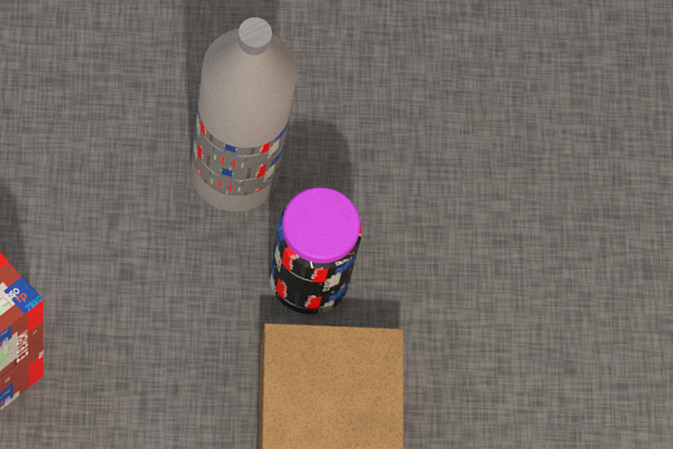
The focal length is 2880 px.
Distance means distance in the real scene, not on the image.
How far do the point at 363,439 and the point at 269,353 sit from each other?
122 millimetres

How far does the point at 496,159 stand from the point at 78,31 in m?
0.44

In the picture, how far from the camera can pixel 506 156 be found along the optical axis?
2.91 metres

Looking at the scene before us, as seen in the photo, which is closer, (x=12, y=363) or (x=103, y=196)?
(x=12, y=363)

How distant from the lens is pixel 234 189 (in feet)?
9.22

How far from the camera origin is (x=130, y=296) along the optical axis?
2.82m

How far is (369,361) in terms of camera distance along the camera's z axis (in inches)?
108.01

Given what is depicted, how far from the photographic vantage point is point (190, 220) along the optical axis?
285.2cm

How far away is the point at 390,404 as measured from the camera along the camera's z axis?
2.73 meters

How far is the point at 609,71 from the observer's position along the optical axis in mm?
2959

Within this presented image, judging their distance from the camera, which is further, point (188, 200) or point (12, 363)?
point (188, 200)

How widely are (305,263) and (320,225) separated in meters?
0.04

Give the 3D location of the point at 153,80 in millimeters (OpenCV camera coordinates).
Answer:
(-184, -146, 2908)

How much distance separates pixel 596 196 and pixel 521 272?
116 millimetres

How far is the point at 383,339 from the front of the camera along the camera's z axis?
275.3 cm

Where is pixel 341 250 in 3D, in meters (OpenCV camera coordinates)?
(0.005, 0.025, 2.697)
